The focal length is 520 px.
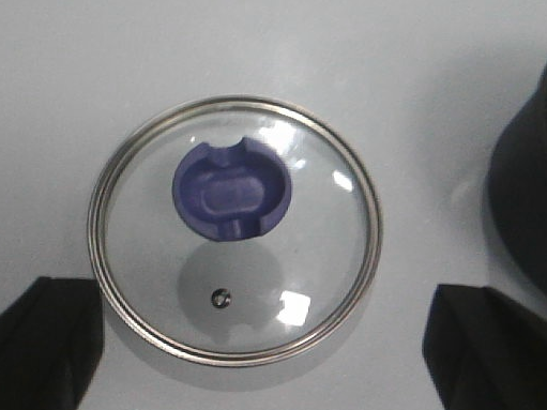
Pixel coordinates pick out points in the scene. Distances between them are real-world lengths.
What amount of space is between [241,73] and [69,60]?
0.12 meters

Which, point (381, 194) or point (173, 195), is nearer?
point (173, 195)

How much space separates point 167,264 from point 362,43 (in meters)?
0.20

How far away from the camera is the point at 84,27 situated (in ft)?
1.23

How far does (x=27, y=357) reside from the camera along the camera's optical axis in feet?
0.26

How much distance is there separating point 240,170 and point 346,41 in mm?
153

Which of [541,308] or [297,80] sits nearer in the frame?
[541,308]

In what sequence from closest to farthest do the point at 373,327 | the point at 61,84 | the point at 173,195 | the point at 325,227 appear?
the point at 173,195 → the point at 373,327 → the point at 325,227 → the point at 61,84

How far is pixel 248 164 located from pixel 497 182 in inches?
5.80

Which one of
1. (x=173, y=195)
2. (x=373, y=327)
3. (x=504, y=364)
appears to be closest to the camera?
(x=504, y=364)

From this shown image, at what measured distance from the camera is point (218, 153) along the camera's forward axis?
0.28 meters

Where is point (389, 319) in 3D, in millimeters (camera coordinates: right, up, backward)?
(65, -65, -300)

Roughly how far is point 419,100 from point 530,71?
0.08 m

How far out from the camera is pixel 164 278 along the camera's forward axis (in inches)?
12.06

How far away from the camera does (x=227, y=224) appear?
0.26m

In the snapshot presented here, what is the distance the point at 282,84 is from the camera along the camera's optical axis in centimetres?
35.8

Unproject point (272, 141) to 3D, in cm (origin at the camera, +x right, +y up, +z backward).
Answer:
(-0.1, 4.1, -34.1)

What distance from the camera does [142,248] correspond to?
31.3 centimetres

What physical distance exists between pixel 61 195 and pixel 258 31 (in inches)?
6.95

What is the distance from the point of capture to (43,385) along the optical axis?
0.07 metres

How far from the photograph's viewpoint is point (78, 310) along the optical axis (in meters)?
0.09

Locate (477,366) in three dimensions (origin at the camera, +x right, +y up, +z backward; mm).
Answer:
(32, -25, -84)
